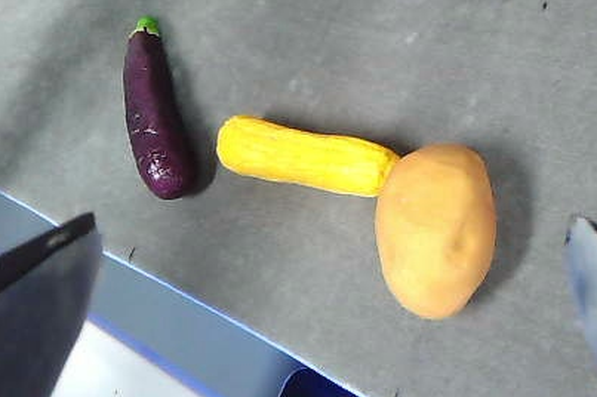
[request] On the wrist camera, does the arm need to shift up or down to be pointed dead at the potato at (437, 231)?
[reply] Move the hand down.
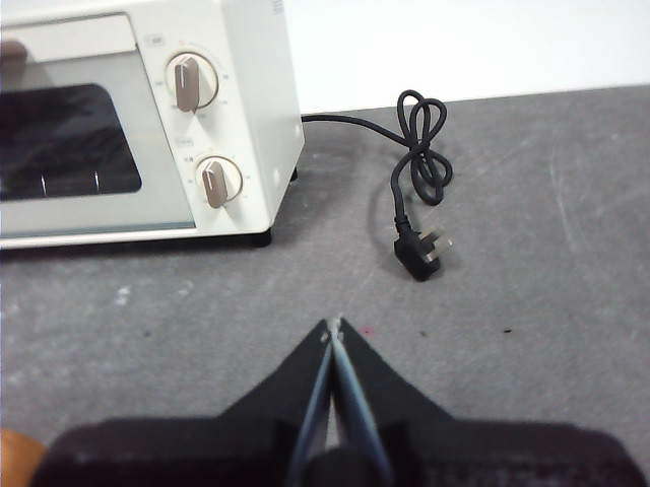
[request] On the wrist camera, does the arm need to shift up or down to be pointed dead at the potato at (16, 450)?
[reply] Move the hand down.
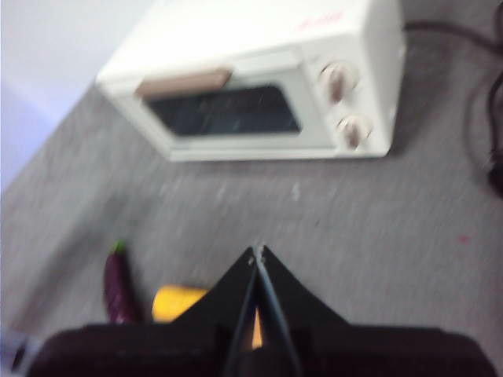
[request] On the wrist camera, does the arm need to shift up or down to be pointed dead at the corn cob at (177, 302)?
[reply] Move the hand down.
